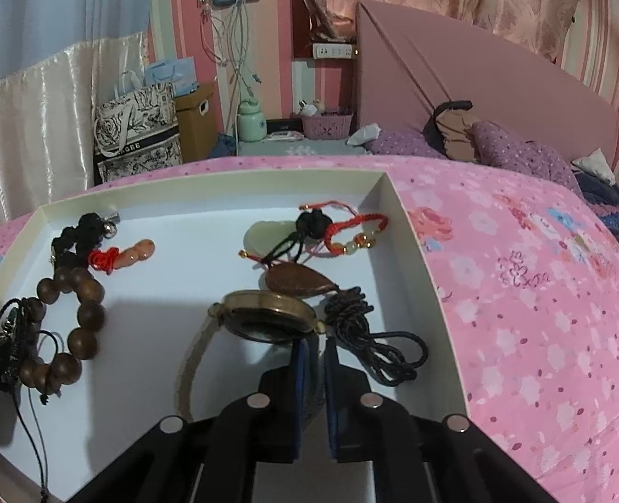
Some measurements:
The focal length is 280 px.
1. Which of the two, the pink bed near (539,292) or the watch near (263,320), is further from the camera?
The pink bed
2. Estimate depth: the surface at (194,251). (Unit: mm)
Roughly 190 millimetres
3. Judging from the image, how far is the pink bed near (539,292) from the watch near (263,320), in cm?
Roughly 19.3 centimetres
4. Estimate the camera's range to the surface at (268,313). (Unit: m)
Roughly 0.107 metres
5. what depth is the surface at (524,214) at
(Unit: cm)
Roughly 21.8 centimetres
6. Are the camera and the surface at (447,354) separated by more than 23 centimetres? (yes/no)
No
